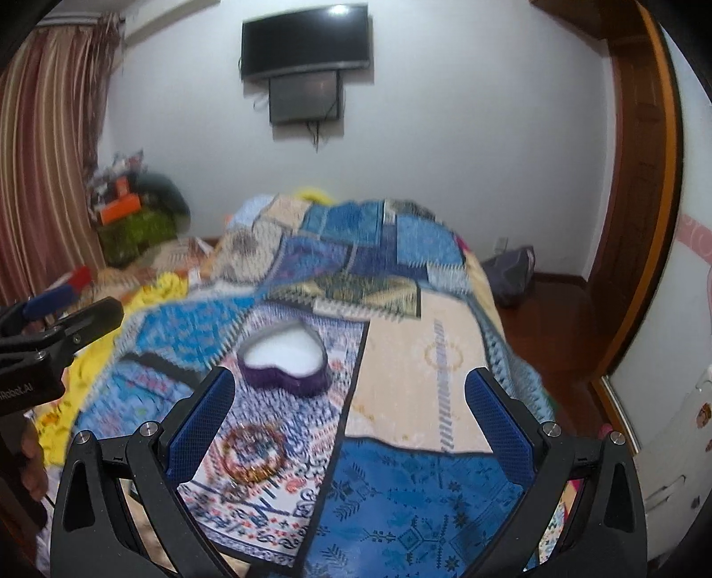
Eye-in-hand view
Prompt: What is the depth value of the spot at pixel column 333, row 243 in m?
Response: 0.779

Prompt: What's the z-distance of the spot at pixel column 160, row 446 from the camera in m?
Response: 0.059

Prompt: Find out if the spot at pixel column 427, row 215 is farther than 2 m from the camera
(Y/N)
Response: N.

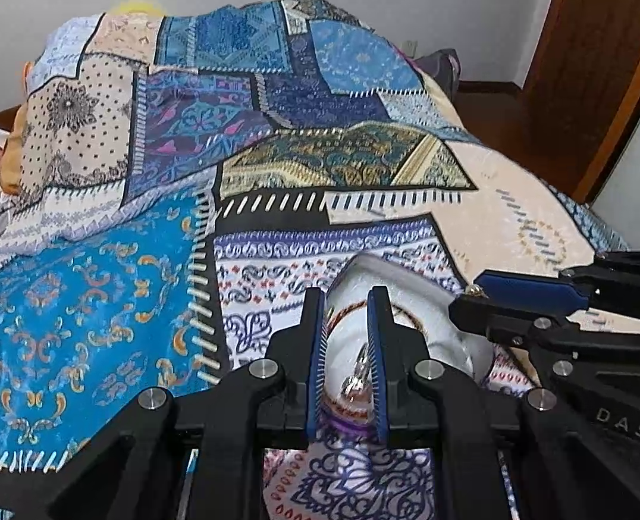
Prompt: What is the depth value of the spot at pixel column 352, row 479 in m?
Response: 0.159

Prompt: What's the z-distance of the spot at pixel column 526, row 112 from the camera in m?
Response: 1.777

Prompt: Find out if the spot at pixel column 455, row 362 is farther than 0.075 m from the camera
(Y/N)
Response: Y.

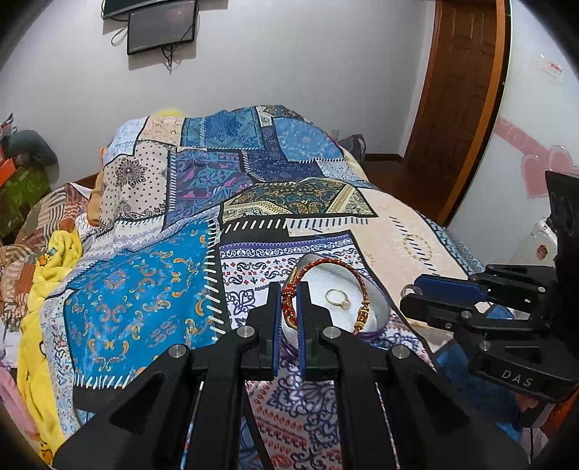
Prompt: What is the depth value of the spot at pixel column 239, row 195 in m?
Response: 0.367

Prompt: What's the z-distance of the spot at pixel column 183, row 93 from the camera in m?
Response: 1.026

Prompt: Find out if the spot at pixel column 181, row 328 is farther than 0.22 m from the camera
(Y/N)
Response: N.

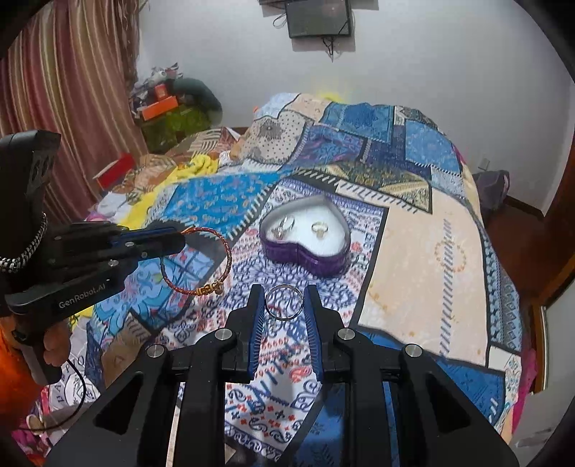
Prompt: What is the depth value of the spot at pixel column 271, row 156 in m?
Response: 0.617

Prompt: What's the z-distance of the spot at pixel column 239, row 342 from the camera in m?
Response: 0.076

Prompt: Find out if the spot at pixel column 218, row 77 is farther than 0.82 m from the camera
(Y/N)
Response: Y.

